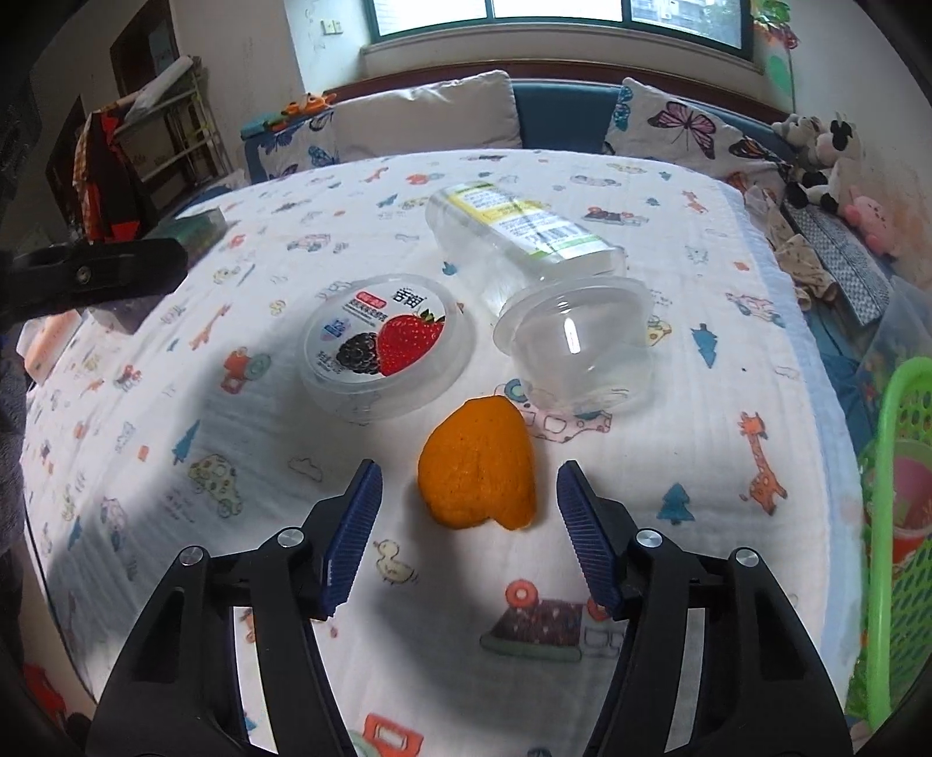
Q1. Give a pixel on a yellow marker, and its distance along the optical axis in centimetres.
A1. No yellow marker in view, so I can't say.

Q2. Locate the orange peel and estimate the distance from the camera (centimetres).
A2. <478, 462>, 12 cm

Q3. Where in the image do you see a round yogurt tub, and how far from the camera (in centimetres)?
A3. <387, 344>, 17 cm

